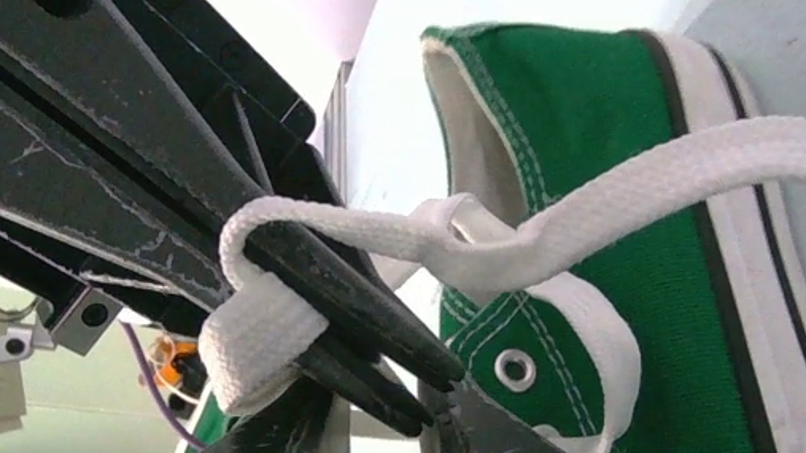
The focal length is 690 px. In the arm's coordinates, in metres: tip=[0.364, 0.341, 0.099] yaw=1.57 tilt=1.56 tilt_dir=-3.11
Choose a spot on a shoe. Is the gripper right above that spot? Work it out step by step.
Shoe: at (557, 99)
Where the gripper would land: (379, 350)
Error right in the picture ≈ 0.038 m
Error up in the picture ≈ 0.055 m
Picture right, in the arm's axes = (cos(yaw), sin(yaw)) = (cos(1.57), sin(1.57)) = (0.001, 1.000)
Picture up, in the arm's axes = (-sin(yaw), cos(yaw)) = (-1.000, 0.001)
Move = error right × picture right + error up × picture up = 0.038 × (0.001, 1.000) + 0.055 × (-1.000, 0.001) = (-0.055, 0.038) m
Goal = tip + move = (0.364, 0.341) + (-0.055, 0.038) = (0.309, 0.379) m
Distance to move = √((-0.055)² + 0.038²) = 0.067 m
Lined up (within 0.02 m)? 0.067 ≥ 0.02, so no
